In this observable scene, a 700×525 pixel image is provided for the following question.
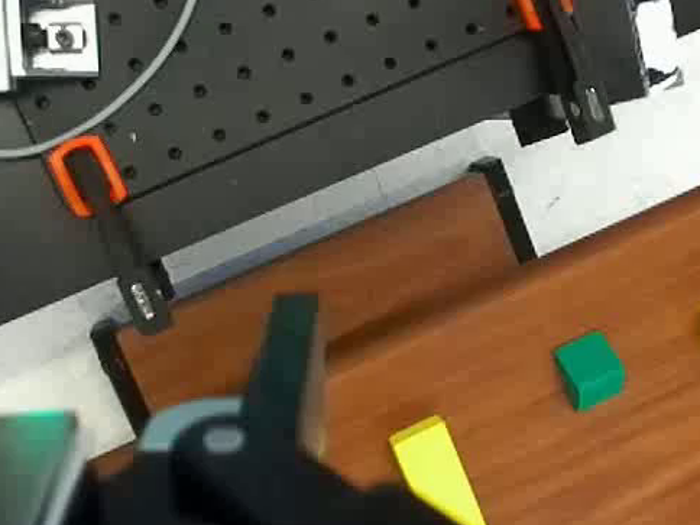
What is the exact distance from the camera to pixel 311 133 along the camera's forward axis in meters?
0.544

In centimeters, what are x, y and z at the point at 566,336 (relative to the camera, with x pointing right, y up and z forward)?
(12.1, -4.1, 58.6)

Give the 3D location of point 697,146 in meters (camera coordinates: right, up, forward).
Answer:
(0.471, 0.157, 1.399)

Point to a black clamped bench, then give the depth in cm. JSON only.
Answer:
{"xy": [320, 164], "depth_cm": 54.7}

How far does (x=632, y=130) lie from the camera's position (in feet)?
4.534

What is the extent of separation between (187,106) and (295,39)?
63 millimetres

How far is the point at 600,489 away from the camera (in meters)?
0.602

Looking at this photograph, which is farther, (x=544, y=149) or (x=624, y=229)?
(x=544, y=149)

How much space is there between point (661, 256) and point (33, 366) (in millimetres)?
912

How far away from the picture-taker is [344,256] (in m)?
0.792

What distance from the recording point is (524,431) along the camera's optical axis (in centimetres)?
59.0

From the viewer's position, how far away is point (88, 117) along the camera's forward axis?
0.527m

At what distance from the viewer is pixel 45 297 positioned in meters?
0.543

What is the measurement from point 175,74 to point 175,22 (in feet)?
0.083

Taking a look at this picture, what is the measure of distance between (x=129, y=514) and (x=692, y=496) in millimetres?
555

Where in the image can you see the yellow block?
(438, 476)

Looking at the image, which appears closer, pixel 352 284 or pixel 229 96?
pixel 229 96

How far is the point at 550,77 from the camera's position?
55.3 cm

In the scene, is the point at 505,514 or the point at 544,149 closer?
the point at 505,514
